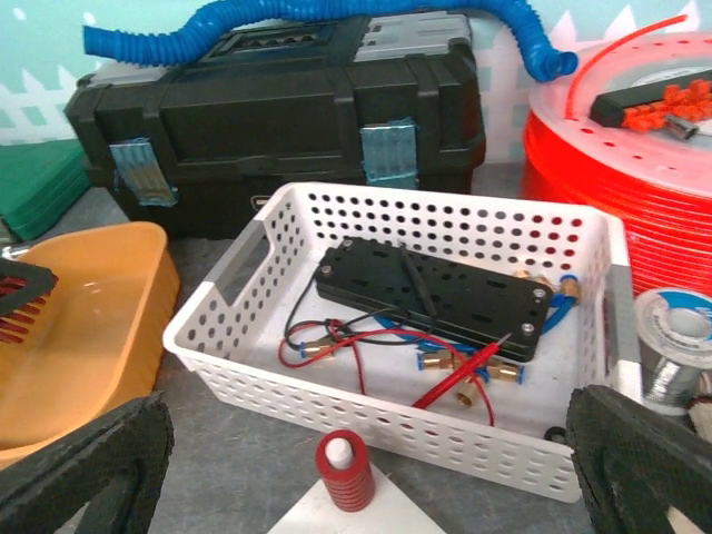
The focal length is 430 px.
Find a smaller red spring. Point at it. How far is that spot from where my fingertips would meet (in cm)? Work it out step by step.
Where the fingertips would meet: at (357, 414), depth: about 9.6 cm
Smaller red spring: at (352, 484), depth: about 23.6 cm
Forward = object depth - fingertip depth = 23.6 - 9.6 = 14.0 cm
Right of the fingertips: about -0.1 cm
Down from the fingertips: about 8.8 cm
Distance = sqrt(forward^2 + right^2 + down^2) = sqrt(14.0^2 + (-0.1)^2 + 8.8^2) = 16.5 cm
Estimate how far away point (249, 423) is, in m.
0.333
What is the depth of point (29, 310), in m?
0.285
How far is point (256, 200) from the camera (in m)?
0.434
